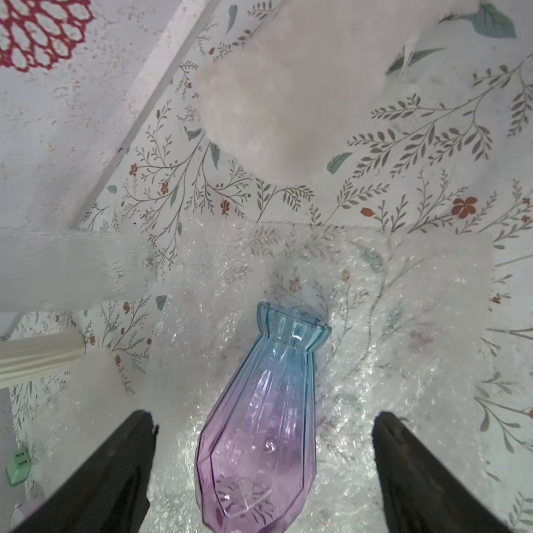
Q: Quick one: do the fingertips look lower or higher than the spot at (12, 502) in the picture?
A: Higher.
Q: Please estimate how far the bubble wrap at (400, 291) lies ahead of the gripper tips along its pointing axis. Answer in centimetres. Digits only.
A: 12.9
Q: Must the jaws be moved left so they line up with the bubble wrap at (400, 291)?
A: No.
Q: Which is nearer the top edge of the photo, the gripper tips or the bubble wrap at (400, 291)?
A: The bubble wrap at (400, 291).
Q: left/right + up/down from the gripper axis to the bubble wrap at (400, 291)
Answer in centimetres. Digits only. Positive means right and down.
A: 10.2, 3.1
